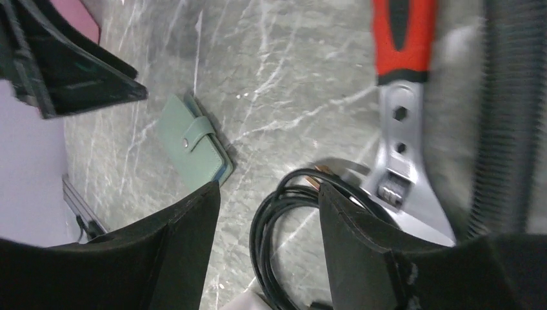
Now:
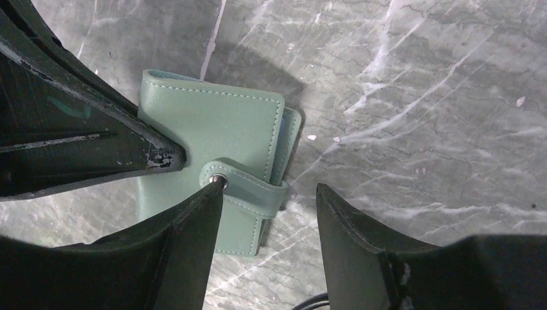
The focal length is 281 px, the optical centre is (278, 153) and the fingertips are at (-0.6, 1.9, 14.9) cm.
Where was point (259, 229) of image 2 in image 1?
[229, 161]
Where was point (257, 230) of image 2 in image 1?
[228, 163]
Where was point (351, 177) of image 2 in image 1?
[267, 110]
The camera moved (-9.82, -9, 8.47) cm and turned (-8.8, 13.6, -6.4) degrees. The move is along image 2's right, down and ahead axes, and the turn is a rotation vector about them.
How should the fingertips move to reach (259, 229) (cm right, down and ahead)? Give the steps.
In image 1: (229, 161)
Lens distortion: small
Corrected for the turn = (229, 161) rotated by (8.8, -13.6, 6.4) degrees = (157, 107)
Disparity in y = 107 - 229 = -122 px
Pixels from centre = 107 - 153 = -46 px
Depth = (focal length · move down - pixels from centre · move ahead) / disparity = (281 · (-9) - (-46) · 8.47) / (-122) = (-2529 - (-389.62)) / (-122) = -2139.38 / (-122) = 17.5 cm
Right of the camera = (x - centre x) · depth / focal length = (259 - 278) · 17.5 / 281 = -1.2 cm
Down from the camera = (y - centre y) · depth / focal length = (229 - 153) · 17.5 / 281 = 4.7 cm
From the fingertips = (right, down, depth) - fingertips = (-1.2, 4.7, 17.5) - (-0.6, 1.9, 14.9) = (-0.6, 2.8, 2.6) cm
Between the fingers? no
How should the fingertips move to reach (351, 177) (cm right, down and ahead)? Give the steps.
In image 1: (267, 110)
Lens distortion: small
Corrected for the turn = (267, 110) rotated by (8.8, -13.6, 6.4) degrees = (204, 57)
Disparity in x = 204 - 351 = -147 px
Pixels from centre = 204 - 278 = -74 px
Depth = (focal length · move right - pixels from centre · move ahead) / disparity = (281 · (-9.82) - (-74) · 8.47) / (-147) = (-2759.42 - (-626.78)) / (-147) = -2132.64 / (-147) = 14.5 cm
Right of the camera = (x - centre x) · depth / focal length = (351 - 278) · 14.5 / 281 = 3.8 cm
Down from the camera = (y - centre y) · depth / focal length = (177 - 153) · 14.5 / 281 = 1.2 cm
From the fingertips = (right, down, depth) - fingertips = (3.8, 1.2, 14.5) - (-0.6, 1.9, 14.9) = (4.4, -0.7, -0.4) cm
Between the fingers? maybe
